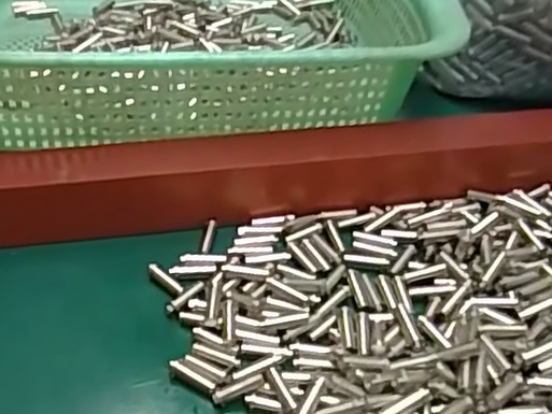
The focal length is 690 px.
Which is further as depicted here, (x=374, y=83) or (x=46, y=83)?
(x=374, y=83)

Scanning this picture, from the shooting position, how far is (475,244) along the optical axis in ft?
1.101

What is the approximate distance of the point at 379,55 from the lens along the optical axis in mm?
327

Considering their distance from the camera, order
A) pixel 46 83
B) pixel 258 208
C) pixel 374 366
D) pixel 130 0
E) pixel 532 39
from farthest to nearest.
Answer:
1. pixel 130 0
2. pixel 532 39
3. pixel 258 208
4. pixel 46 83
5. pixel 374 366

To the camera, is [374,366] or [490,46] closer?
[374,366]

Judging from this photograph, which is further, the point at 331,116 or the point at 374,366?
the point at 331,116

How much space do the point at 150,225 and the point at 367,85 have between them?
131mm

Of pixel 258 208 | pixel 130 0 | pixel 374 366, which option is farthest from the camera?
pixel 130 0

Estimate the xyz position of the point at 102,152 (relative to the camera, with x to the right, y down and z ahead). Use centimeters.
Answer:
(-8.2, -2.6, 32.5)

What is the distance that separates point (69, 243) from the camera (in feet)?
1.086

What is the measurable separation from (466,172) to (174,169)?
0.150 meters

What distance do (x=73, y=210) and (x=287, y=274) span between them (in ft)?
0.340

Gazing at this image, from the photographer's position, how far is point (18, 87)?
0.316m

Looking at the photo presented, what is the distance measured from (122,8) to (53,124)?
17.7 cm

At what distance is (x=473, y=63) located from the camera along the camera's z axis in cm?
41.8

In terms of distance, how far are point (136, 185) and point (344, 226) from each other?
0.344 feet

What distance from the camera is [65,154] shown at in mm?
322

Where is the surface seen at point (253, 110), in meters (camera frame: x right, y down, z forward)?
(-0.012, -0.050, 0.357)

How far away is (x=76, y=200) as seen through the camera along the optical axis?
1.033 ft

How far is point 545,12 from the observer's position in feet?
1.243

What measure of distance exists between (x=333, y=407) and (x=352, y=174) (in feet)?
0.402

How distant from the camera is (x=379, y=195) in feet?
1.165

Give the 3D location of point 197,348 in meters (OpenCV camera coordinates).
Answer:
(-0.033, 0.058, 0.287)
